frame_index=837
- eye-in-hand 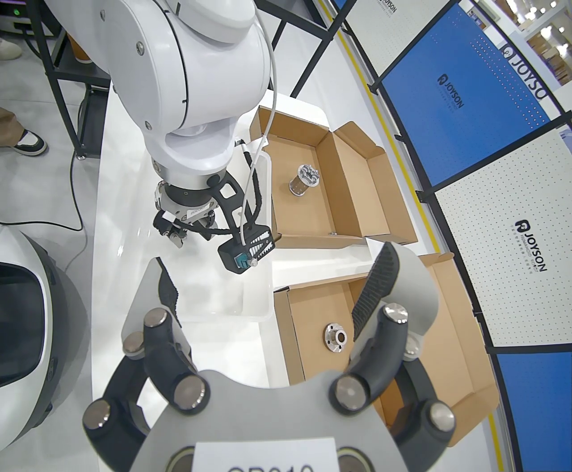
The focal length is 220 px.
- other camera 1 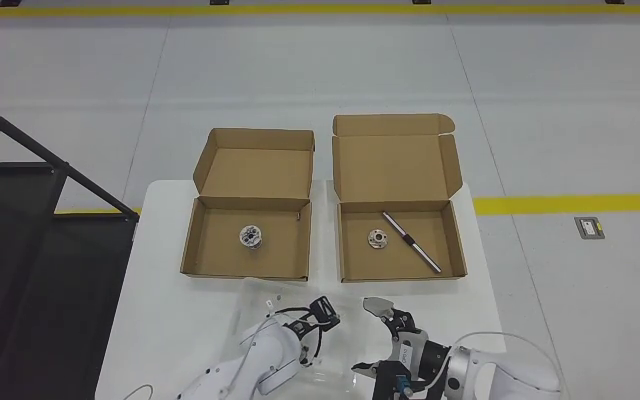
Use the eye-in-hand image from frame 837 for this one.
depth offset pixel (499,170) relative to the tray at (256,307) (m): 1.33
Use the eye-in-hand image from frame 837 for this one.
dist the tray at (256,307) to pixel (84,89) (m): 1.60
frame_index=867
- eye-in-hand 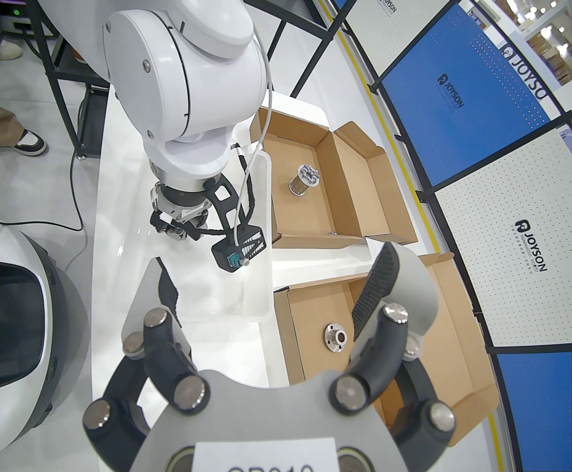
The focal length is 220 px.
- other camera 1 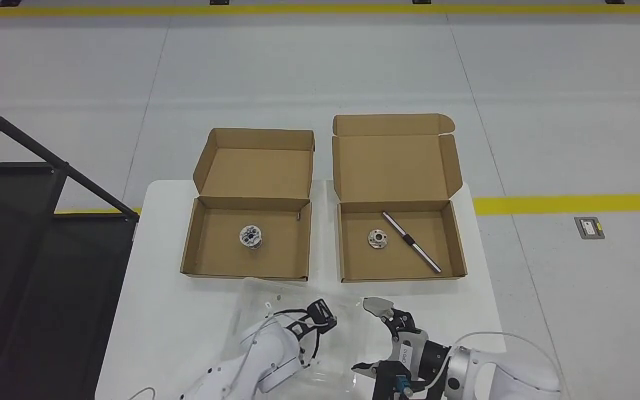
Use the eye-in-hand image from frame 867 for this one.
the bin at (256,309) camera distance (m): 0.36
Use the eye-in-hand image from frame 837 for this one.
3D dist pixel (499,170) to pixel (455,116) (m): 0.64
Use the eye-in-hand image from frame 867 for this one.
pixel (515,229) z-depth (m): 1.60
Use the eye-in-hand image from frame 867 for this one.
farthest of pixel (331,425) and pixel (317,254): pixel (317,254)
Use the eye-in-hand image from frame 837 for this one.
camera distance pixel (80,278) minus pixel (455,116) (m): -1.05
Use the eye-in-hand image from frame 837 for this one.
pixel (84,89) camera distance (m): 1.11
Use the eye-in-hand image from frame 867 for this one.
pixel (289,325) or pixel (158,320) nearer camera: pixel (158,320)
